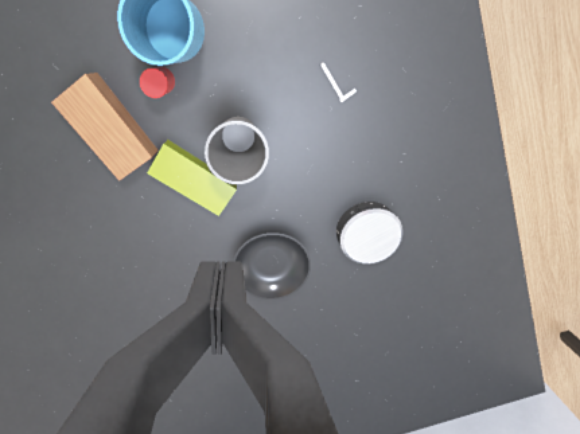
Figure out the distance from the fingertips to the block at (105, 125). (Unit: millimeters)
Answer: about 340mm
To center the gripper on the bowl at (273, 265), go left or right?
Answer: right
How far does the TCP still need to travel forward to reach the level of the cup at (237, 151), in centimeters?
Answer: about 33.6cm
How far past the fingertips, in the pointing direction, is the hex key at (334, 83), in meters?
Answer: about 0.332m
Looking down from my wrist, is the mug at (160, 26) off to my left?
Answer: yes
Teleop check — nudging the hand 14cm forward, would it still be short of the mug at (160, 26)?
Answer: yes
